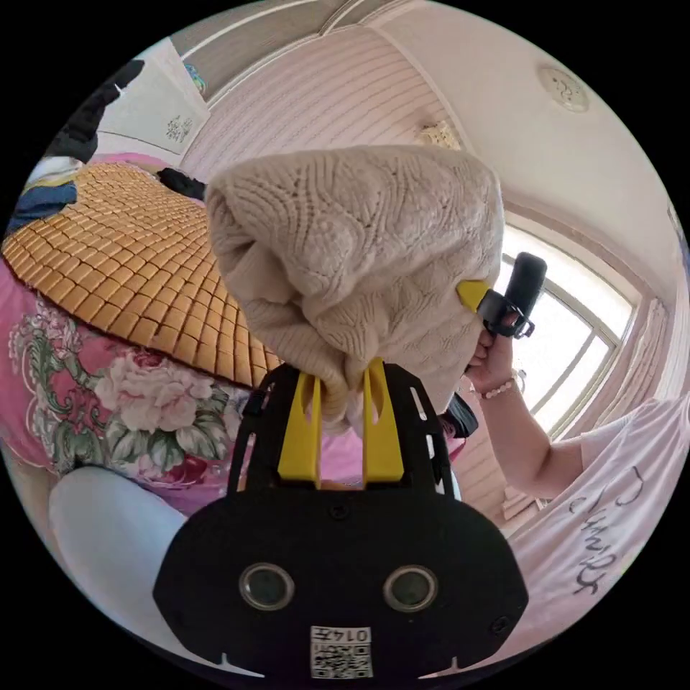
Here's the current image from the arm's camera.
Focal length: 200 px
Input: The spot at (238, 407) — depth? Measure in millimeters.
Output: 239 millimeters.
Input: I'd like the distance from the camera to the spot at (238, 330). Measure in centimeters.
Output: 33.8 centimeters.
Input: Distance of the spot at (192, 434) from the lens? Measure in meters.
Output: 0.167 meters.
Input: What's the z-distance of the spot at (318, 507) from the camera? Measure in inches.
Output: 1.8 inches.
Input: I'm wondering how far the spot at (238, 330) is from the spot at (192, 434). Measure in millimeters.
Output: 216 millimeters.
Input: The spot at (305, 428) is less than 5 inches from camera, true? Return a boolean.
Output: True
